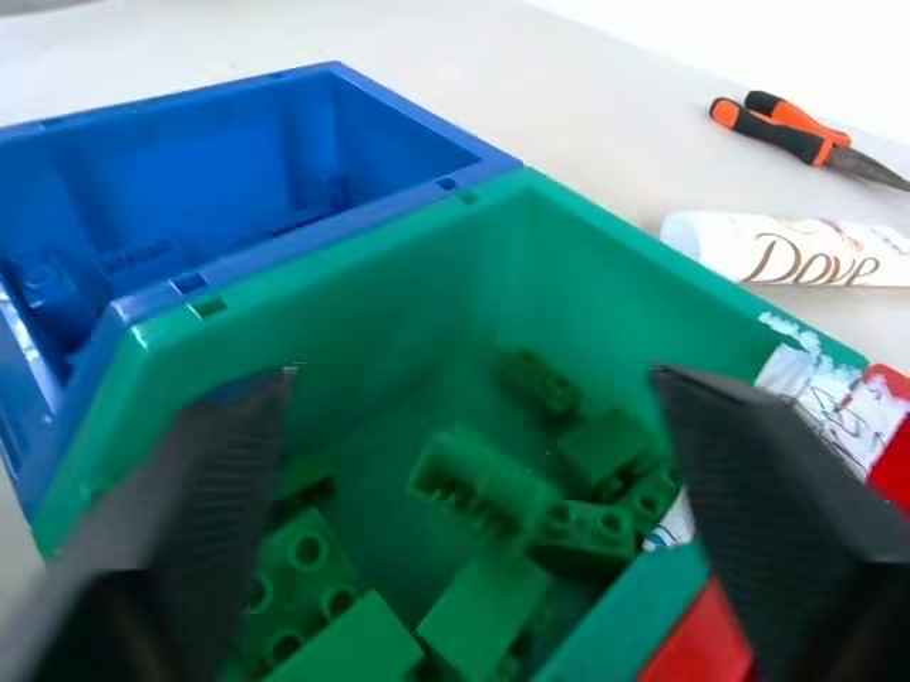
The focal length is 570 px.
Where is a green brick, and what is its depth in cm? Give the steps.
Location: (583, 540)
Opposite edges: (578, 578), (589, 503)
Size in pixels = sqrt((589 - 578)^2 + (578 - 503)^2) = 76 px
Real size ≈ 2.1 cm
Distance = focal length * real size / size in pixels = 570 * 2.1 / 76 = 15.8 cm
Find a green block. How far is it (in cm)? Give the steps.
Location: (472, 628)
Opposite edges: (446, 589), (518, 641)
Size in pixels = sqrt((518 - 446)^2 + (641 - 589)^2) = 89 px
Real size ≈ 2.0 cm
Distance = focal length * real size / size in pixels = 570 * 2.0 / 89 = 12.8 cm
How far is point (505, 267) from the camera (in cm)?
20.8
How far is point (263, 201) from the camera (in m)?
0.264
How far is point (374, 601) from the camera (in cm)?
13.1
